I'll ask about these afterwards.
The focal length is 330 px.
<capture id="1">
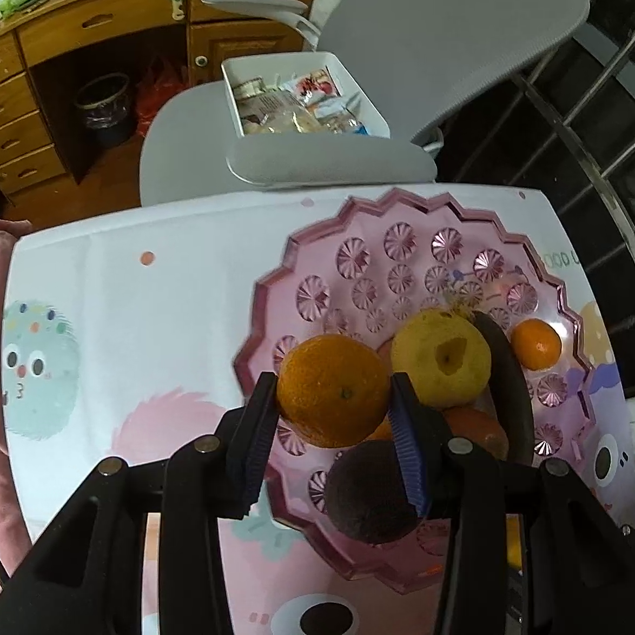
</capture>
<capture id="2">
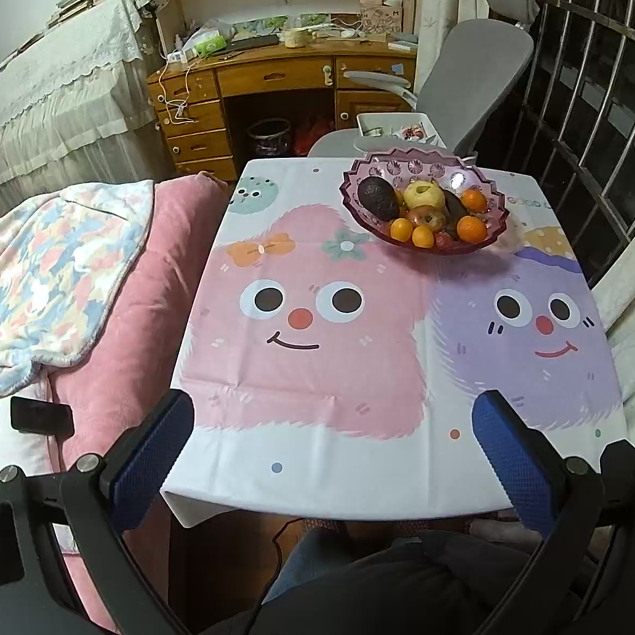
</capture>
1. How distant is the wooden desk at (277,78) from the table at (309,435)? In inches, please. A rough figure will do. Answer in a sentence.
The 3D distance between the table at (309,435) and the wooden desk at (277,78) comes to 52 in.
